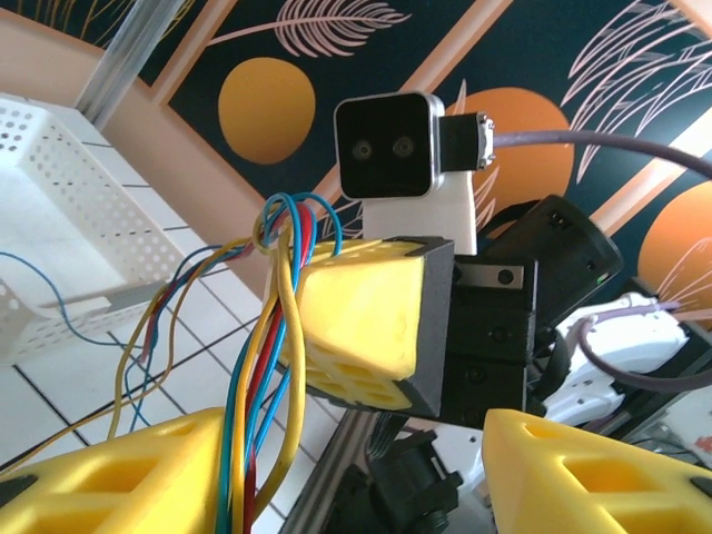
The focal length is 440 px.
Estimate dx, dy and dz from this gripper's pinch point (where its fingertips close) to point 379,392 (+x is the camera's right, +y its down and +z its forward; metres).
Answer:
(0.006, 0.002, 0.034)

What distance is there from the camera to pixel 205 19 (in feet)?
2.457

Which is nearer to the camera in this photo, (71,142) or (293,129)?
(71,142)

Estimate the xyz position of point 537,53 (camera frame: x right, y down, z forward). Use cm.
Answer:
(27.0, -31.6, 64.0)

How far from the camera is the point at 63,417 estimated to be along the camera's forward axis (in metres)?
0.361

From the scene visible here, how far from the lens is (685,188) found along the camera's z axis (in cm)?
62.7

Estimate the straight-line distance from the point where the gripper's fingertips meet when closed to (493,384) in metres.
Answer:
0.079

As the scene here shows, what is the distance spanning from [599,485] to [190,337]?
536 millimetres

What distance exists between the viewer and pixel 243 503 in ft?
0.260

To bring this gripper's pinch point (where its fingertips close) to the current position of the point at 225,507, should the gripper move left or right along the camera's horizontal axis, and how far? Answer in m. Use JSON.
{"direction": "left", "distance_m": 0.024}

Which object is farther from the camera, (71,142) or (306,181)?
(306,181)

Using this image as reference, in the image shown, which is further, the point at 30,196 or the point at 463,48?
the point at 463,48

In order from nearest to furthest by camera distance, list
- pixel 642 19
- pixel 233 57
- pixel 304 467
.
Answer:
pixel 304 467
pixel 642 19
pixel 233 57

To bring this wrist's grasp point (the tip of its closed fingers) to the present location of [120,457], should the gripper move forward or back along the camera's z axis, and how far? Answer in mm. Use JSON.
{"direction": "back", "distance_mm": 22}

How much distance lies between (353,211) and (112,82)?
0.495m

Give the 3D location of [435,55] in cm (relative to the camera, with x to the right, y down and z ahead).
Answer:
(12.6, -33.0, 67.4)

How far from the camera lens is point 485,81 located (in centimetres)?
66.4

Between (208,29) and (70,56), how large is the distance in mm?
225

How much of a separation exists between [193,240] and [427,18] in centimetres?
51.1

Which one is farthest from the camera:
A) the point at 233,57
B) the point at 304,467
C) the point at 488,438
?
the point at 233,57

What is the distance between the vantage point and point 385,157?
0.599 feet

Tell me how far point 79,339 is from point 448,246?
1.362 feet

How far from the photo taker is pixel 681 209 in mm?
633

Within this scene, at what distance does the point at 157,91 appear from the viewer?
0.790 m

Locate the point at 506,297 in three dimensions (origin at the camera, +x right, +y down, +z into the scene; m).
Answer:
(0.059, 0.011, 0.169)

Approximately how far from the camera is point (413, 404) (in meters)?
0.131

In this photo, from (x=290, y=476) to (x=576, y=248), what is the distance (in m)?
0.407
